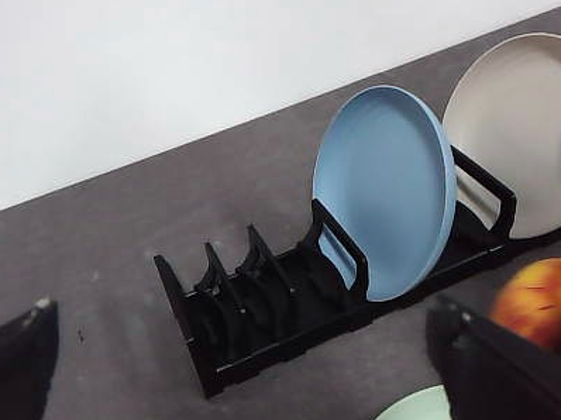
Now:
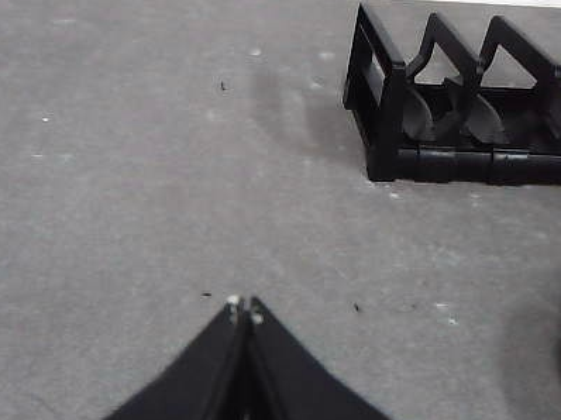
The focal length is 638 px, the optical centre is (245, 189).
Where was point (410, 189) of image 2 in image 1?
[235, 395]
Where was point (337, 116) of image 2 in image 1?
[171, 332]
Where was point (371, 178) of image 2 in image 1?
[207, 396]
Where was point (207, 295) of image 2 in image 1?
out of view
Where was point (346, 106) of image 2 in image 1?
[175, 317]
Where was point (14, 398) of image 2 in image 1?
out of view
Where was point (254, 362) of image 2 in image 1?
on the gripper
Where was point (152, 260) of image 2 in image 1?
out of view
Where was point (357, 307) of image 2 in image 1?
out of view
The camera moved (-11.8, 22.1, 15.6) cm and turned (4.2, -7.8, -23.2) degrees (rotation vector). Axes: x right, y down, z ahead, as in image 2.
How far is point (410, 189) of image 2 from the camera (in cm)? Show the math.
Match in image 1: (235, 395)
Lens distortion: small
With the camera's turn undone = (235, 395) rotated by (-4.2, 7.8, 23.2) degrees = (229, 443)
Shift in y = 443 − 189 = 254 px
Pixels from centre = 443 − 189 = 254 px
Depth = (focal length × move down − pixels from centre × move ahead) / shift = (638 × 22.1 − 254 × 15.6) / 254 = (14099.8 − 3962.4) / 254 = 10137.4 / 254 = 39.9 cm
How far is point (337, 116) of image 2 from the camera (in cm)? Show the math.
Match in image 1: (171, 332)
Lens distortion: small
With the camera's turn undone = (171, 332) rotated by (-4.2, 7.8, 23.2) degrees = (195, 355)
Shift in y = 355 − 116 = 239 px
Pixels from centre = 355 − 189 = 166 px
Depth = (focal length × move down − pixels from centre × move ahead) / shift = (638 × 22.1 − 166 × 15.6) / 239 = (14099.8 − 2589.6) / 239 = 11510.2 / 239 = 48.2 cm
